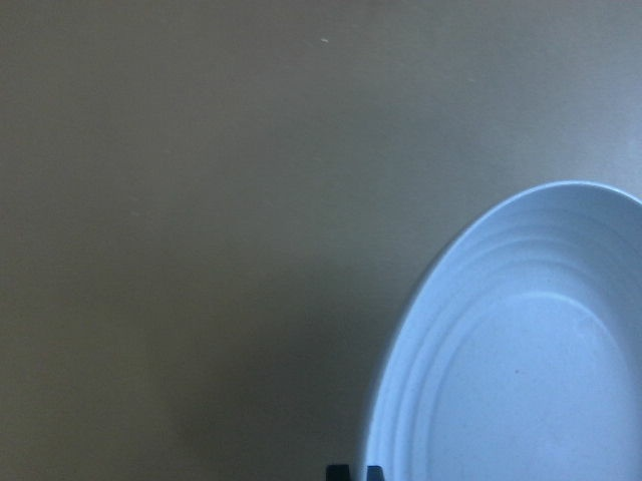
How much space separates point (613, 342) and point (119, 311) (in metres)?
0.225

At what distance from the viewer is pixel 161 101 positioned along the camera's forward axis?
209mm

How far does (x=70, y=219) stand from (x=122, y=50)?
7.7 centimetres

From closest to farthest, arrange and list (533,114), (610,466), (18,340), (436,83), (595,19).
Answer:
(18,340), (610,466), (436,83), (533,114), (595,19)

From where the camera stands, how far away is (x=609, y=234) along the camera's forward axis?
8.08 inches

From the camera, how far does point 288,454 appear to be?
22.5 cm

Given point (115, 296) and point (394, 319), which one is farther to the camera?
point (394, 319)

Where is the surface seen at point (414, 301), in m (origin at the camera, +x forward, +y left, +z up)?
(0.166, -0.033, -0.021)

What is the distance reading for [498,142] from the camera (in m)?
0.277

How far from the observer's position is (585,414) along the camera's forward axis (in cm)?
20.8

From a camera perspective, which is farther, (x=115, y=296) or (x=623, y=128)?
(x=623, y=128)

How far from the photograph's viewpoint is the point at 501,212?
0.592 feet

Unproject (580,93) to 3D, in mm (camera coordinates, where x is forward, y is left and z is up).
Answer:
(303, -168, 97)

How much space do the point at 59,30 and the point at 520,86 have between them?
0.249 meters

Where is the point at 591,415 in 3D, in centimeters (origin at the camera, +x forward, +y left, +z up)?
(20.9, -12.1, -7.7)

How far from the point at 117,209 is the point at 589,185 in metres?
0.197

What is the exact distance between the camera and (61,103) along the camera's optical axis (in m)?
0.195

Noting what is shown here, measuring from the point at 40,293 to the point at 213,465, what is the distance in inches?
4.19

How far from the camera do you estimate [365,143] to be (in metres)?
0.242

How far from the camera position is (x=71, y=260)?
19.5 cm

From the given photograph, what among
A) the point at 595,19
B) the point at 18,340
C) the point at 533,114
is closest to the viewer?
the point at 18,340

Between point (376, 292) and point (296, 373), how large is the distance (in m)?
0.058

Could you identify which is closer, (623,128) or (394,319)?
(394,319)
